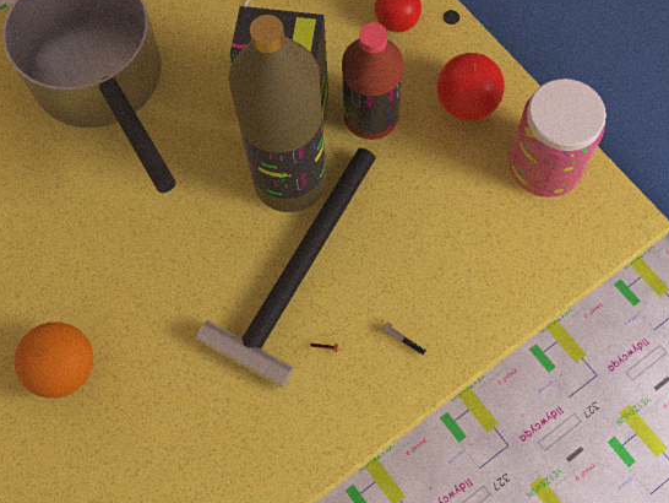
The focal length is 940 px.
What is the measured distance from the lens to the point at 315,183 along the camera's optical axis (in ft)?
3.514

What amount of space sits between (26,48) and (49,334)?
0.388 metres

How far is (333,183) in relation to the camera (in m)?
1.124

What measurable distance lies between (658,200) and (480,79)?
2.561 feet

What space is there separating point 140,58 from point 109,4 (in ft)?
0.455

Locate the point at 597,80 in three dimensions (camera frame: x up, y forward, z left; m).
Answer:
(0.305, 1.664, -0.469)

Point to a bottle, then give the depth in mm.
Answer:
(279, 117), 899 mm

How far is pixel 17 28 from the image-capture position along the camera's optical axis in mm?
1133

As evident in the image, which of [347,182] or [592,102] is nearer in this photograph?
[592,102]

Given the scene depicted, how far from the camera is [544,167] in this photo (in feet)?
3.408

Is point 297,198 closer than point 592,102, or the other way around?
point 592,102

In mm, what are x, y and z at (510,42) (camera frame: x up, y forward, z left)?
(414, 1849, -349)

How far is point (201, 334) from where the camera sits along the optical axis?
1035 mm

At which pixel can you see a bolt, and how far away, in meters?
(402, 337), 1.043 meters

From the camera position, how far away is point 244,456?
1.011 meters

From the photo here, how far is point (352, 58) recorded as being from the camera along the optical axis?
1.025m

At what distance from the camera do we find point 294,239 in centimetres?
109.9

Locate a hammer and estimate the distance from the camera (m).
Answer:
(287, 285), 1.052 m

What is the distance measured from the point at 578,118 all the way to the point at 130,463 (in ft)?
1.979
